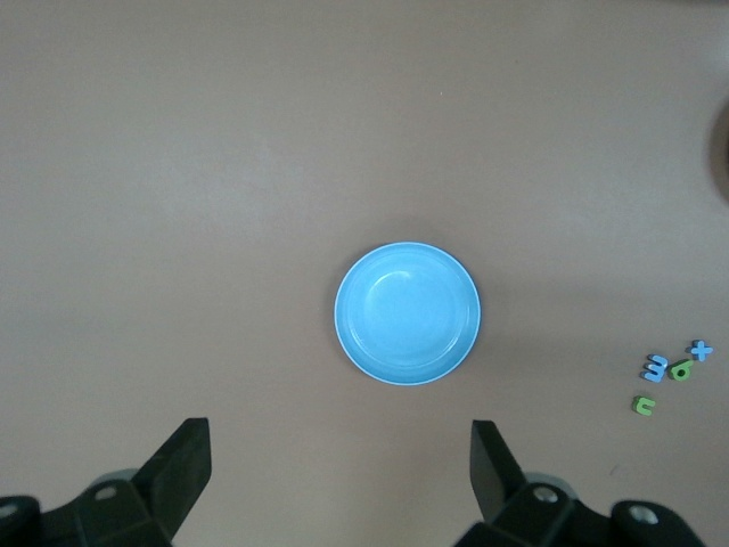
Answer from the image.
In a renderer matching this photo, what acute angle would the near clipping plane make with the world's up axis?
Roughly 85 deg
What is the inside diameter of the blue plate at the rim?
Roughly 18.8 centimetres
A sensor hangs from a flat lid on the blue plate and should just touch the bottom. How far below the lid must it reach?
Roughly 2.1 centimetres
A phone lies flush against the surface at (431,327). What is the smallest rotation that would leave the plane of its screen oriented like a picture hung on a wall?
Roughly 89 deg
